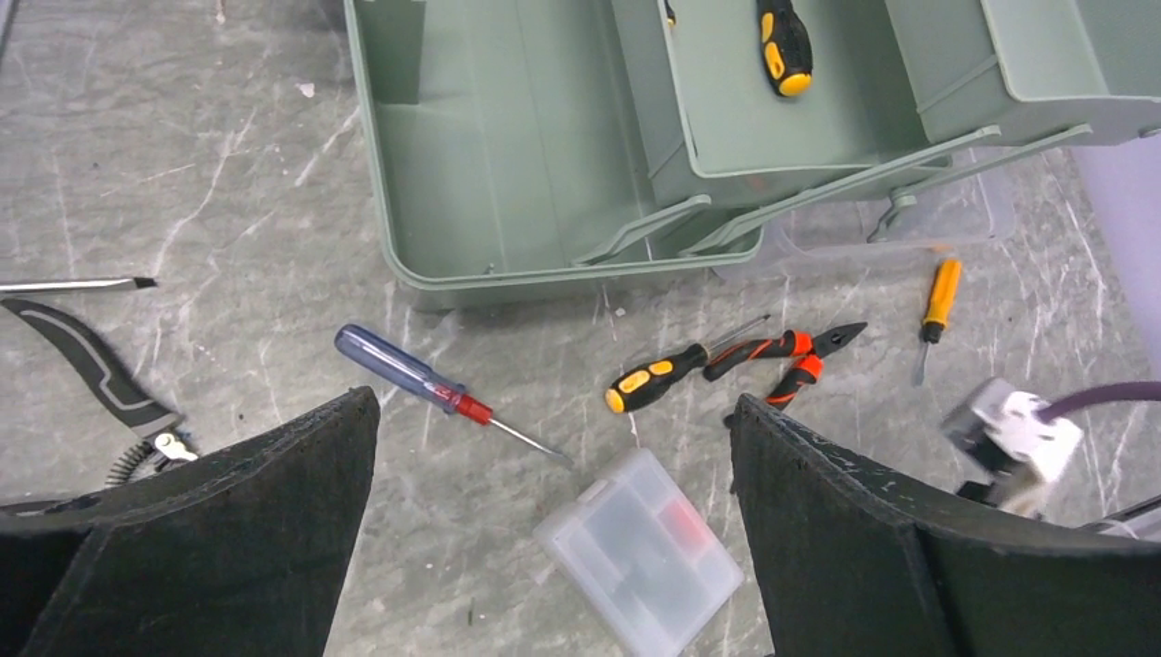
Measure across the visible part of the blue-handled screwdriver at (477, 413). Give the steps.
Real size: about 15.4 cm
Edges: (339, 333), (554, 458)
Apparent size = sqrt((554 - 339)^2 + (458 - 333)^2) = 249 px
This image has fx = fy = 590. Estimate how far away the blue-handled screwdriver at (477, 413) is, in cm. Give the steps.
Depth = focal length * real size / apparent size = 590 * 15.4 / 249 = 36.5 cm
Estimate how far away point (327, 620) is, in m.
0.119
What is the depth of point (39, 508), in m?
0.292
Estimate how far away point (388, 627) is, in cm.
33.6
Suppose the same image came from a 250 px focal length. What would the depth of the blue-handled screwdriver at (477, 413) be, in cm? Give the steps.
Depth = focal length * real size / apparent size = 250 * 15.4 / 249 = 15.5 cm
